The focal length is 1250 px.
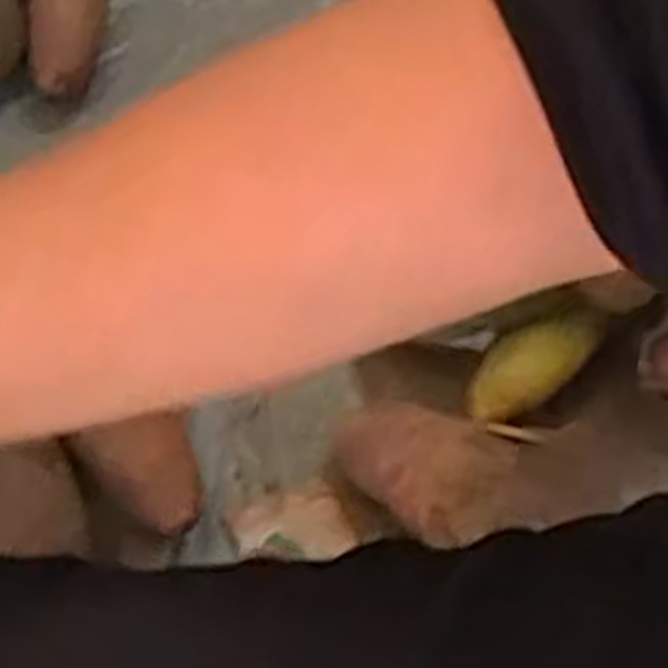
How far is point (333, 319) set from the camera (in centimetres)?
26.8

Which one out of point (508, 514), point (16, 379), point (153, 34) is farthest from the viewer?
point (153, 34)

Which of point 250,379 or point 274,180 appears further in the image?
point 250,379

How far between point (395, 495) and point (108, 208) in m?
0.479

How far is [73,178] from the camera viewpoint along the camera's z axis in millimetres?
244

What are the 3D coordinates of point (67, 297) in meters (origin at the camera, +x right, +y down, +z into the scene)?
(-0.050, -0.007, 0.233)

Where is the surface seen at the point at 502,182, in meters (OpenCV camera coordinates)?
(0.034, -0.031, 0.254)

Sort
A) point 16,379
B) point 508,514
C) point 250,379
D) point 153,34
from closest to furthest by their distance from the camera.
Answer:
point 16,379 → point 250,379 → point 508,514 → point 153,34

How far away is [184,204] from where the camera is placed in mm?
242

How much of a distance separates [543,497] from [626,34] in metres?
0.470

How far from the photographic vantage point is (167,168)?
24.8cm

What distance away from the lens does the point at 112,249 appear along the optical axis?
236 millimetres

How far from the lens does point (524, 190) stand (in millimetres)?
258

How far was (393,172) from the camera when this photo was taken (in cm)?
25.1

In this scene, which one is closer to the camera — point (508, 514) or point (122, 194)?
point (122, 194)

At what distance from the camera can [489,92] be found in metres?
0.247

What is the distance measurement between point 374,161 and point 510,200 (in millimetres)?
30

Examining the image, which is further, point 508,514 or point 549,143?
point 508,514

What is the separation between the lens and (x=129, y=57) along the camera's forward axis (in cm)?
88.6

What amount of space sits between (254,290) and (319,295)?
15 mm

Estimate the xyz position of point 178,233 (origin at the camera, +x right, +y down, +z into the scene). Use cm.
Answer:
(-3.0, -1.9, 24.0)

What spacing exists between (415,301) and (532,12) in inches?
2.57

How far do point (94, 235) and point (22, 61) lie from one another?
25.31 inches
